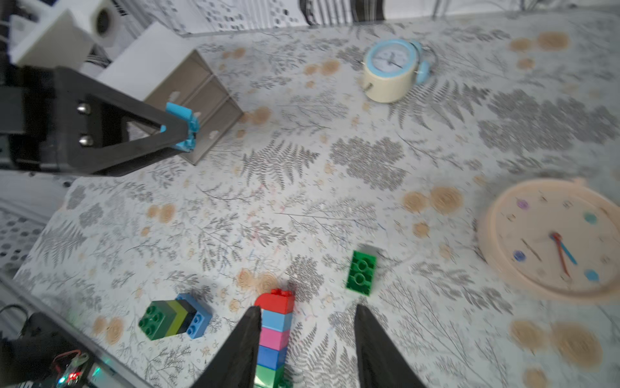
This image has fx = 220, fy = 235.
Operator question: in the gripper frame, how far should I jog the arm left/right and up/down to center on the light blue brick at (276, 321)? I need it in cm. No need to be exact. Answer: 4 cm left / 18 cm down
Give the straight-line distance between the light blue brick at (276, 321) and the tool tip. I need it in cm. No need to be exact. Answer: About 22 cm
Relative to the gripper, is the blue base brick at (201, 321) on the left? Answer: Yes
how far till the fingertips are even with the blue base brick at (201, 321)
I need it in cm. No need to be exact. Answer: About 15 cm
